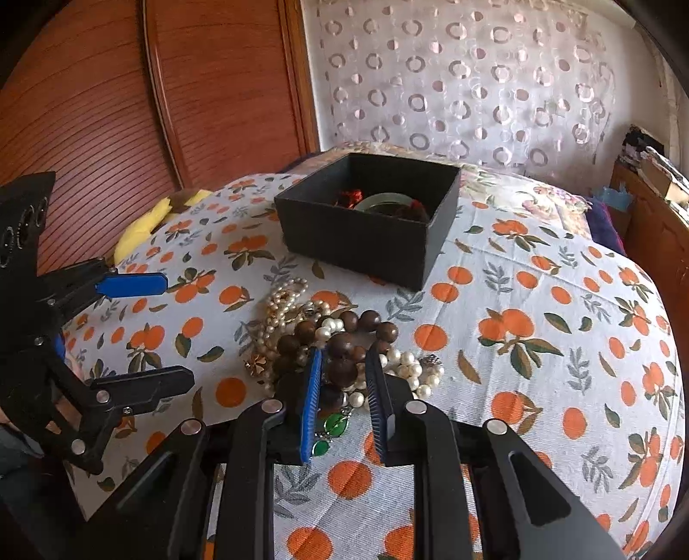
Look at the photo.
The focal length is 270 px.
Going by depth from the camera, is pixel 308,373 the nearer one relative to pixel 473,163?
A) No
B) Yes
B
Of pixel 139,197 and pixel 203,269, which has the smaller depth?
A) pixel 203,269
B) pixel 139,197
A
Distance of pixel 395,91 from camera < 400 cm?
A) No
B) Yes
B
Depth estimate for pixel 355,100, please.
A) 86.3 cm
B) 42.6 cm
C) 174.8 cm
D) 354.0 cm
C
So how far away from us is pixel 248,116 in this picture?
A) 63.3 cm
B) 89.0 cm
B
